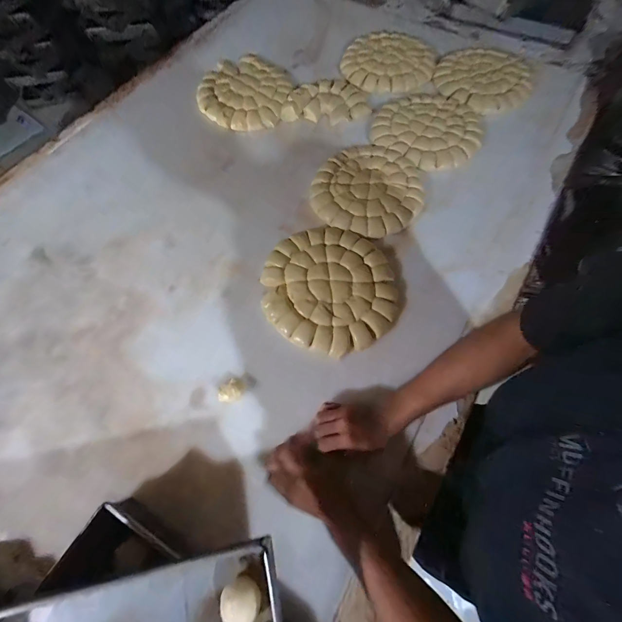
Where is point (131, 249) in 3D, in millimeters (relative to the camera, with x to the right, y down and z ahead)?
(-401, -137, 669)

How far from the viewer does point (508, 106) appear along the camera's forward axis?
34.28 inches

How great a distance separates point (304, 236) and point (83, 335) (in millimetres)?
492

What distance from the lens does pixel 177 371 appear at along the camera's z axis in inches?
22.42

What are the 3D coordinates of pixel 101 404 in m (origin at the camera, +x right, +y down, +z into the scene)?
(-0.380, 0.170, 0.544)

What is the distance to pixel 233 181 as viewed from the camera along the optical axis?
2.465 ft

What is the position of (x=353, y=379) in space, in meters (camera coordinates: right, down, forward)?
(0.079, 0.128, 0.557)

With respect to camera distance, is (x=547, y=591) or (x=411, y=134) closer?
(x=547, y=591)

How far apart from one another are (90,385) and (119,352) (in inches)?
2.91

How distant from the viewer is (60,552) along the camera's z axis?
454mm

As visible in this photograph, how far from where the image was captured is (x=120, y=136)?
0.817m

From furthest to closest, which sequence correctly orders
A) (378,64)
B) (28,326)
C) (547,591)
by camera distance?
(378,64), (28,326), (547,591)

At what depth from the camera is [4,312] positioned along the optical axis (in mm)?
604

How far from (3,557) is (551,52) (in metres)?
1.842

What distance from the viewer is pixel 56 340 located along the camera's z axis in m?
0.588

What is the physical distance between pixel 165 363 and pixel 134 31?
2.466m

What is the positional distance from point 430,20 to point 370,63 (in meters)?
0.388

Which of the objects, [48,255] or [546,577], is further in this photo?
[48,255]

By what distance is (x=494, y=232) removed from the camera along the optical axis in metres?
0.821

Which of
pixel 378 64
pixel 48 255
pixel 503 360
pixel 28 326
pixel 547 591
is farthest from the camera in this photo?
pixel 378 64

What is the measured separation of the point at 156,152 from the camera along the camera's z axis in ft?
2.590

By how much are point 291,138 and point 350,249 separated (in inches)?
15.83

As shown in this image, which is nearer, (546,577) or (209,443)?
(546,577)
